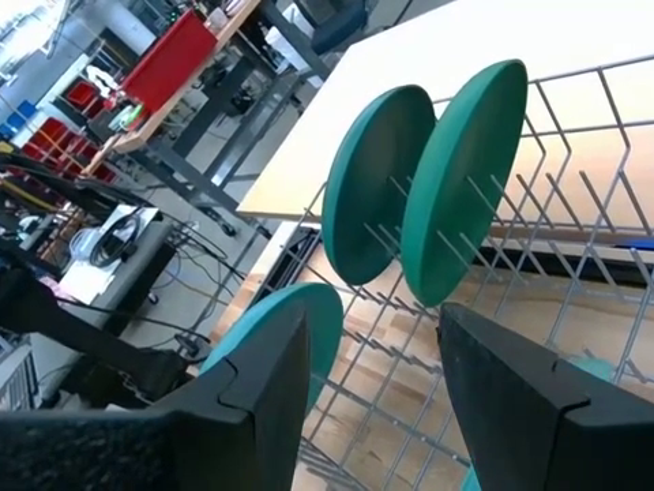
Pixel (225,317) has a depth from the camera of 0.97 m.
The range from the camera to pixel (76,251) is 1.25 m.
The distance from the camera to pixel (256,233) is 3.05 m.
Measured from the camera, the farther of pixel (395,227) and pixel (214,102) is pixel (214,102).
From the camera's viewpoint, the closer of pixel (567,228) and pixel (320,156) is pixel (567,228).
